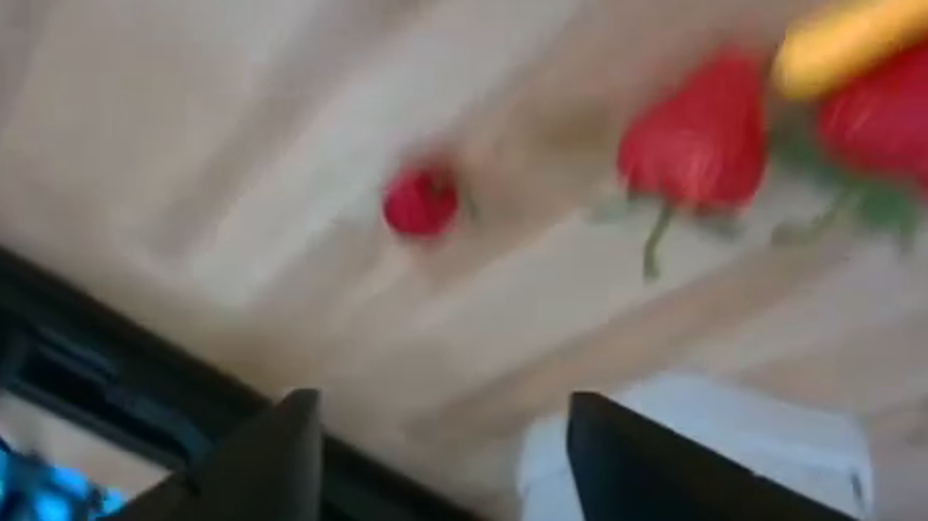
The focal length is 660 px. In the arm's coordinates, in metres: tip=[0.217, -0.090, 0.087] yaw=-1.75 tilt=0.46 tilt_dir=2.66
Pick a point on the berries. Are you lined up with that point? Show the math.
Berries: at (703, 135)
Where the gripper would land: (476, 128)
Gap right in the image ~ 0.049 m
Gap up in the image ~ 0.015 m
Image right, in the arm's axes = (cos(yaw), sin(yaw)) = (cos(-1.75), sin(-1.75)) = (-0.178, -0.984)
Image up, in the arm's axes = (-sin(yaw), cos(yaw)) = (0.984, -0.178)
Move = gap right * image right + gap up * image up = 0.049 * (-0.178, -0.984) + 0.015 * (0.984, -0.178) = (0.006, -0.051) m
Goal = tip + move = (0.217, -0.090) + (0.006, -0.051) = (0.223, -0.141) m
Length of the move = sqrt(0.006**2 + (-0.051)**2) = 0.051 m
Lined up (within 0.02 m)? 0.051 >= 0.02, so no
